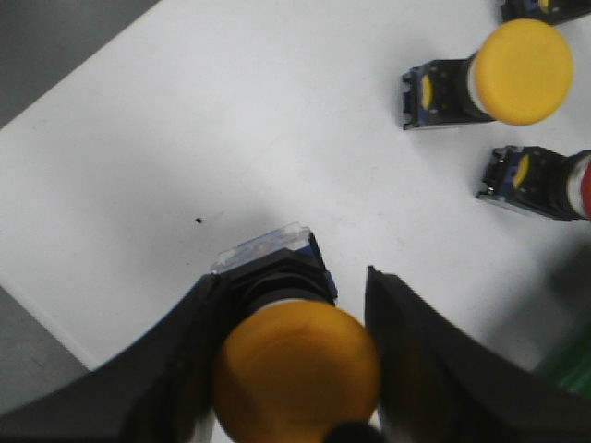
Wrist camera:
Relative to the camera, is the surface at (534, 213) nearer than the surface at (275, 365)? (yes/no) No.
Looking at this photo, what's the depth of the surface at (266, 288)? Approximately 12.6 cm.
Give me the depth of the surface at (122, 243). Approximately 22.1 cm.
